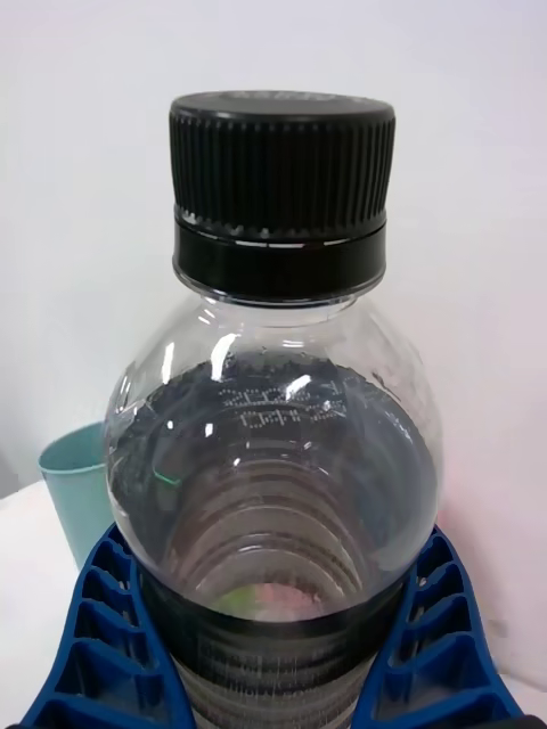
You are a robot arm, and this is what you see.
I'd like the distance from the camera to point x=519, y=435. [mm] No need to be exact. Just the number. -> 356
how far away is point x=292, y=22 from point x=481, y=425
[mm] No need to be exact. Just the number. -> 366
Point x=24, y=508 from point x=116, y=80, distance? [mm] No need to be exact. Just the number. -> 819
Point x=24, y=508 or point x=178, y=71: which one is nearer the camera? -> point x=178, y=71
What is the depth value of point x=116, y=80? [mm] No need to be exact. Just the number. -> 495
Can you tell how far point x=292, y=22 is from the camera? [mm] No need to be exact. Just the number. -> 360
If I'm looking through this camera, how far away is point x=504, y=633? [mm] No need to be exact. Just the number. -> 417
